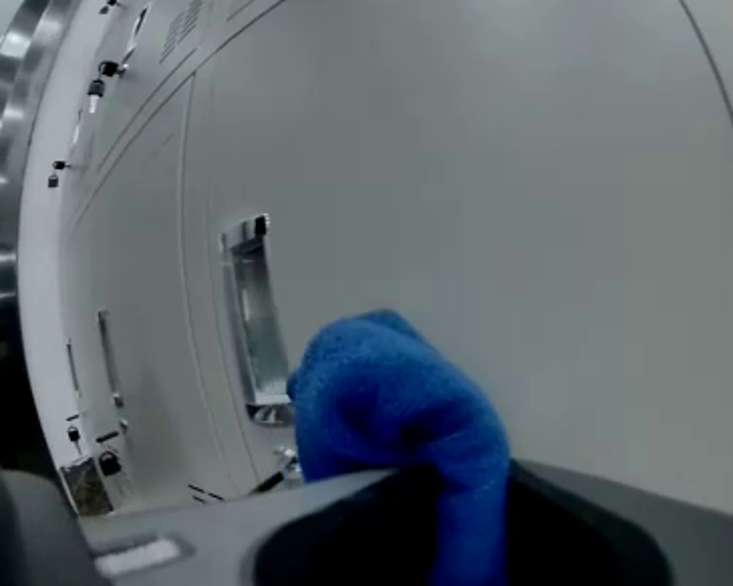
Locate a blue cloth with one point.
411,444
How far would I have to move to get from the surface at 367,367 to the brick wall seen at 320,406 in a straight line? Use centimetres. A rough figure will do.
Brick wall not visible
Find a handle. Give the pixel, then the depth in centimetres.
244,319, 17 cm
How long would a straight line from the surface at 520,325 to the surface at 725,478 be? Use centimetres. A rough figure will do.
11 cm
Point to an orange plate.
Not found
